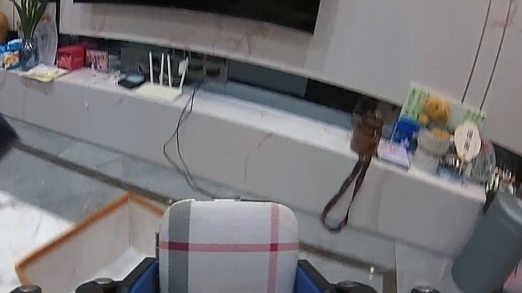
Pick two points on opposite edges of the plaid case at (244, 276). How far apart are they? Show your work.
Actual span ≈ 5.0 cm
Edges: (159, 276), (295, 276)
Span in pixels = 295 − 159 = 136 px
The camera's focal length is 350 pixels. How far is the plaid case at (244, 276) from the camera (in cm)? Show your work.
Depth = focal length × actual span / span in pixels = 350 × 5.0 / 136 = 12.9 cm
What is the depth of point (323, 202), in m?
1.366
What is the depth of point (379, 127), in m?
1.201
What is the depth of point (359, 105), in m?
1.428
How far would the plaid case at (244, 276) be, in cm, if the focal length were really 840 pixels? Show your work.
Depth = focal length × actual span / span in pixels = 840 × 5.0 / 136 = 30.9 cm
